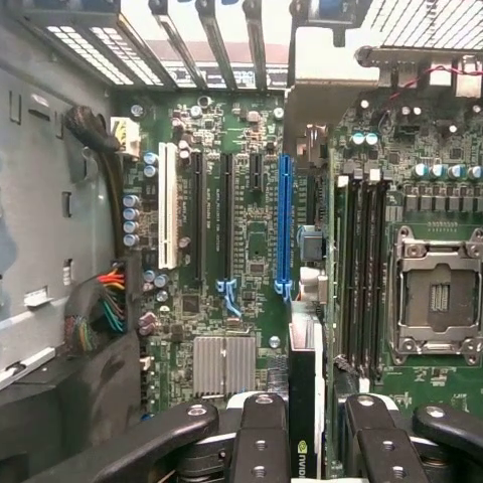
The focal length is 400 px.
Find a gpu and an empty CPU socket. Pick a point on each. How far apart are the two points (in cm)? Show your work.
Gpu: pixel (303, 454), depth ≈ 11.6 cm
Empty CPU socket: pixel (442, 292), depth ≈ 29.2 cm
Gap across the image ≈ 11.2 cm
Depth gap = 29.2 − 11.6 = 17.6 cm
Distance = √(gap across the image² + depth gap²) = √(11.2² + 17.6²) = 20.9 cm
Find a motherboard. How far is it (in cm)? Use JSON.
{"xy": [255, 242], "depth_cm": 28.7}
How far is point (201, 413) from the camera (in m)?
0.099
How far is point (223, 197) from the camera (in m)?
0.282
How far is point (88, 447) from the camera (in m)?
0.198
